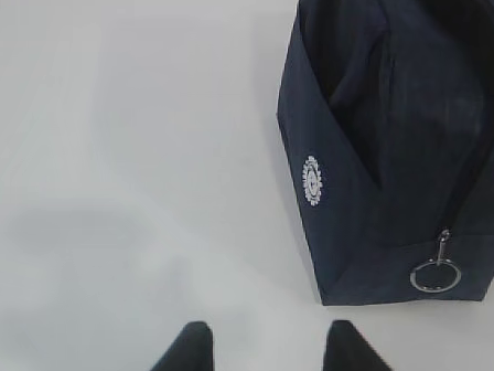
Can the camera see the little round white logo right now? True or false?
True.
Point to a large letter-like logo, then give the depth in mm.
I don't see the large letter-like logo anywhere in the frame.
